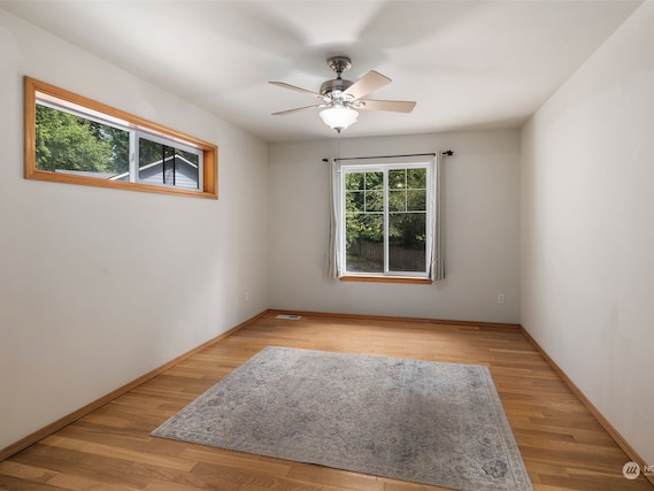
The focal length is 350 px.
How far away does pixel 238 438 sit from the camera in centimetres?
214

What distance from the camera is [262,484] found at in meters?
1.75

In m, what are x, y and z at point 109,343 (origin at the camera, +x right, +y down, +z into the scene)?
(-1.63, 0.73, 2.66)

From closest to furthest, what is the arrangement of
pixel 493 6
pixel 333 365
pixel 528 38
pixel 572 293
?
1. pixel 493 6
2. pixel 528 38
3. pixel 572 293
4. pixel 333 365

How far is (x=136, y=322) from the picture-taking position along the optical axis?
290cm

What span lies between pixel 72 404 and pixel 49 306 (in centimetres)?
70

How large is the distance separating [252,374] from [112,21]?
8.91 ft

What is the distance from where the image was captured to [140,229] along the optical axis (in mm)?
2917

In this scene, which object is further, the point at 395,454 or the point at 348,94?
the point at 348,94

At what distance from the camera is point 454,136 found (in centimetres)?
444

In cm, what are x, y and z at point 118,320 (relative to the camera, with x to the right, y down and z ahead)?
(-160, 58, 274)

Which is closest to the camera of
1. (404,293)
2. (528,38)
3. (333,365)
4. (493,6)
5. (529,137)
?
(493,6)

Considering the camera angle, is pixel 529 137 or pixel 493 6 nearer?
pixel 493 6

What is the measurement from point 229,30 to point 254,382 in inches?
102

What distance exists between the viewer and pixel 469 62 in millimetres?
2514

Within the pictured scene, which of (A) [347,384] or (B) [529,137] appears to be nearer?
(A) [347,384]

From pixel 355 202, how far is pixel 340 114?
2471mm

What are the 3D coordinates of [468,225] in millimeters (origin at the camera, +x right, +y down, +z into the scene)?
(1852, -256, 4437)

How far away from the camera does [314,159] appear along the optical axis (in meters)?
5.01

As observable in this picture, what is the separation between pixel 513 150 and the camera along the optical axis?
4261mm

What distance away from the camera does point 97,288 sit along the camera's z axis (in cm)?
255

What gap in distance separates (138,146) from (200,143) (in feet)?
2.35

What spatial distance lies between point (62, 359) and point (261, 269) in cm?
287
